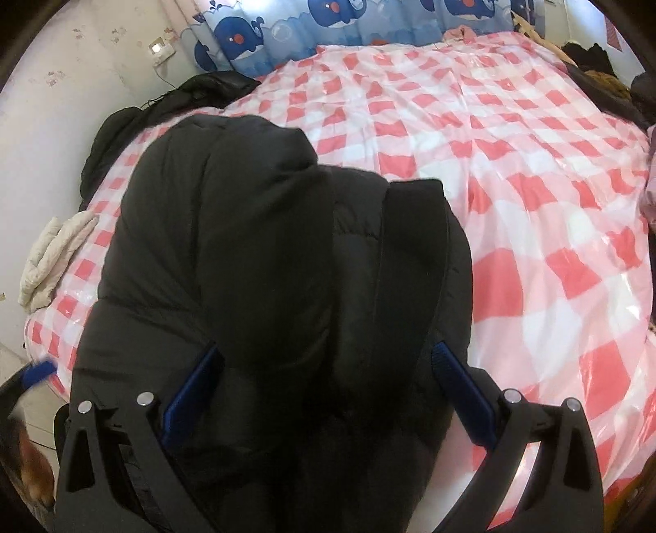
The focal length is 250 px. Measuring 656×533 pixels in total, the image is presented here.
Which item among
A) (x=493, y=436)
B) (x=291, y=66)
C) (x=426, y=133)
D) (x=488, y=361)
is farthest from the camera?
(x=291, y=66)

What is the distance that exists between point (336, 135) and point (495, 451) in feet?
1.565

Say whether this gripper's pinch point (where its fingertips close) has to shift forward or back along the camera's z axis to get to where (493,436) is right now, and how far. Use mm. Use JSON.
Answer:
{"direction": "back", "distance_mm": 75}

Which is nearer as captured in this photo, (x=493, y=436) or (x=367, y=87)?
(x=493, y=436)

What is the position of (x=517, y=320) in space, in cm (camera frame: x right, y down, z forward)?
(15.7, 3.8, 16.4)

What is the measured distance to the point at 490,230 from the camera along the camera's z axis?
0.216 meters

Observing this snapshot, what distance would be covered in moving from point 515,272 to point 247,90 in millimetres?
1123

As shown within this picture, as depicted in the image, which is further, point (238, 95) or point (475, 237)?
point (238, 95)

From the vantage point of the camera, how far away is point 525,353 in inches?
5.80

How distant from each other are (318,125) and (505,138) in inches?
14.49

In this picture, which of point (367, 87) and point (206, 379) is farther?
point (367, 87)

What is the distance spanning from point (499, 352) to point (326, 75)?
0.860 meters

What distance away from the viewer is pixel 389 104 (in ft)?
1.409

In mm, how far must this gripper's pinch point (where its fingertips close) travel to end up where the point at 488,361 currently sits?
127

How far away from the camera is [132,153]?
691 mm

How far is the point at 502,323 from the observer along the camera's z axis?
16.7 centimetres

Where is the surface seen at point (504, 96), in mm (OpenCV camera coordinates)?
(413, -418, 365)

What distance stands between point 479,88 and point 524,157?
0.322 meters

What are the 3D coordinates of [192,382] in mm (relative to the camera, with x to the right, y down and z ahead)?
(-58, 46, 89)

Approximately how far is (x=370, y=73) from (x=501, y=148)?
527mm

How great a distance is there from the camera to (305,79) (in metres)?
0.676

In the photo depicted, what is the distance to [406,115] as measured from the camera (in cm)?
38.3

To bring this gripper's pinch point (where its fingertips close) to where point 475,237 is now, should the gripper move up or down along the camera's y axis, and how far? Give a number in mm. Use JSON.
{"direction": "up", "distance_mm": 73}

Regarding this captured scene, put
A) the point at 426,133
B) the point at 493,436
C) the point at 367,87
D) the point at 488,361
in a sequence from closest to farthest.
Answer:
the point at 493,436, the point at 488,361, the point at 426,133, the point at 367,87

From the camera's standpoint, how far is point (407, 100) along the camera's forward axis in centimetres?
42.3

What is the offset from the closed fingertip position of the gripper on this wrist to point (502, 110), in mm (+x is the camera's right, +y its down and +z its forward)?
(351, -369, 205)

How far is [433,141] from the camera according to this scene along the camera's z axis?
0.317m
